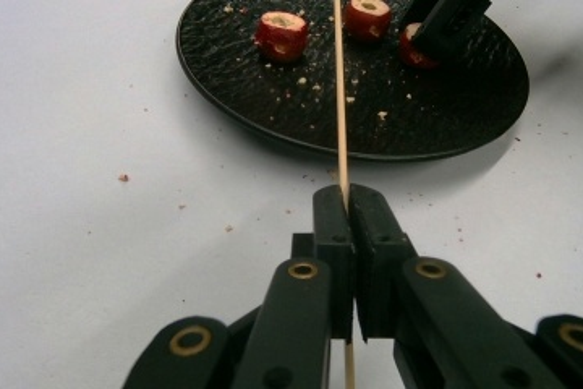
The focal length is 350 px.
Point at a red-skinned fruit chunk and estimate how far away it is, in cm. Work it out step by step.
Location: (282, 28)
Edges: (255, 37), (306, 37)
Apparent span = 306 − 255 = 51 px
Actual span ≈ 3.0 cm
Depth = focal length × actual span / apparent span = 350 × 3.0 / 51 = 20.6 cm
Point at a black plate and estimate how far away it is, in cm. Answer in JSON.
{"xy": [452, 106], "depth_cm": 19.5}
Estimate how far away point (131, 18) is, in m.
0.24
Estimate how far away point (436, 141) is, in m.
0.17
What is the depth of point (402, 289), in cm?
6.8
